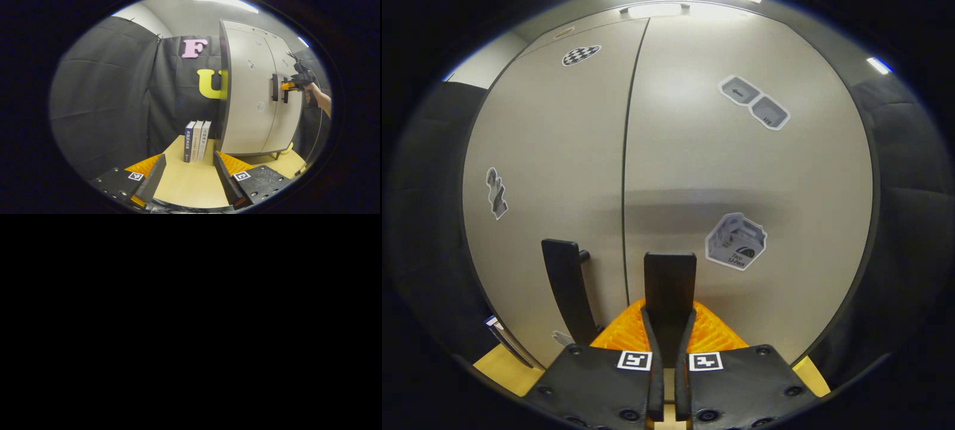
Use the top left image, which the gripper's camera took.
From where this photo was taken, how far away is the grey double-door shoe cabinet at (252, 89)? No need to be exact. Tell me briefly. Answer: 37 cm from the camera.
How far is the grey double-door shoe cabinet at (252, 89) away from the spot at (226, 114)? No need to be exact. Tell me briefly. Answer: It's about 19 cm.
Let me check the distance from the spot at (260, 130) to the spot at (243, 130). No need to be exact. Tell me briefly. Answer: Around 11 cm.
